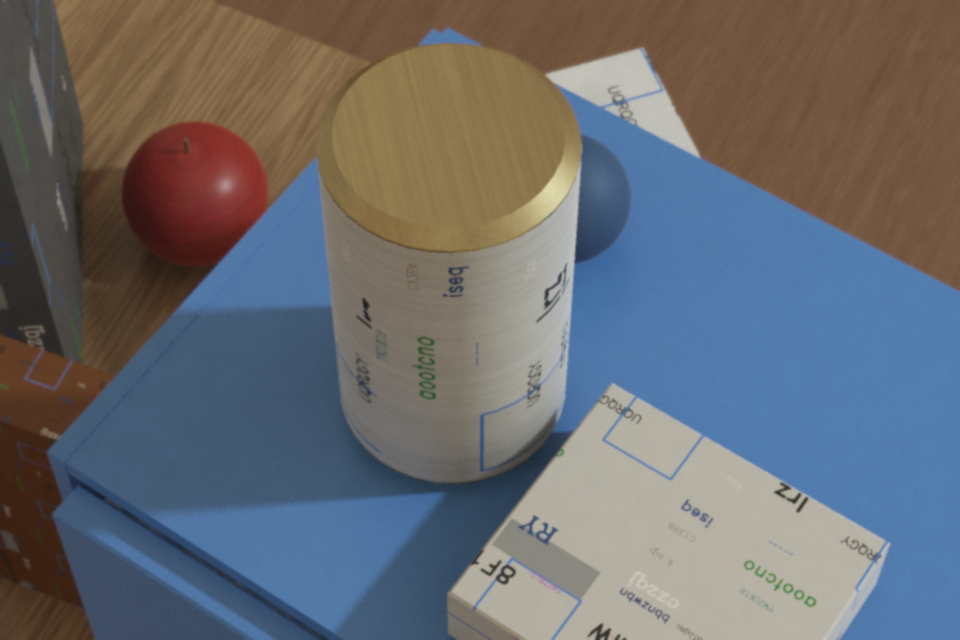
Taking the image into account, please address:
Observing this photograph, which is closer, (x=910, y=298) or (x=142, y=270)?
(x=910, y=298)

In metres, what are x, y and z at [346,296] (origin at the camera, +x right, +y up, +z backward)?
(-0.035, 0.006, -0.550)

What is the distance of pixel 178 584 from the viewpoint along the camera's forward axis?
0.600m

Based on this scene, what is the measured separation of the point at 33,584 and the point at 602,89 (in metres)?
0.369

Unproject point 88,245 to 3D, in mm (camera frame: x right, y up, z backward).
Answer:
(-215, 41, -1162)

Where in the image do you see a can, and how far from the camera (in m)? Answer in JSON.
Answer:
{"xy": [450, 257], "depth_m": 0.512}

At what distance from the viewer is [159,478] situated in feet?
2.000

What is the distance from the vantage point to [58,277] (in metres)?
1.058

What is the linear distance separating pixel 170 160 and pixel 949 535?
60.2 centimetres

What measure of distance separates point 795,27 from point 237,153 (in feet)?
3.551

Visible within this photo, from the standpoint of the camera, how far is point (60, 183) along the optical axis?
1.093 meters

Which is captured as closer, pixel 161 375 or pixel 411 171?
pixel 411 171

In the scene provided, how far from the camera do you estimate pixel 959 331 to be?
63.9 centimetres

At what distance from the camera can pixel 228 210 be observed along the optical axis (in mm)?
1107

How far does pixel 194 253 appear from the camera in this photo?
111.6 cm

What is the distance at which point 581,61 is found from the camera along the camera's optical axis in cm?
206.0

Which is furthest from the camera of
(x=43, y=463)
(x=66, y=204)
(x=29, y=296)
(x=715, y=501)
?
(x=66, y=204)

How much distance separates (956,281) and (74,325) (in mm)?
1037
